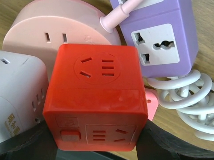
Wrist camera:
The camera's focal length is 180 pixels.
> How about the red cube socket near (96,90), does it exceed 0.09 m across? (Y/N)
N
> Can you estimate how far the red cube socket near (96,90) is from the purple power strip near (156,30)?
Just about 0.065 m.
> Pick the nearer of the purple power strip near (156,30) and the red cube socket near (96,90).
I'd say the red cube socket.
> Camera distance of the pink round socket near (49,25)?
Its depth is about 0.124 m.
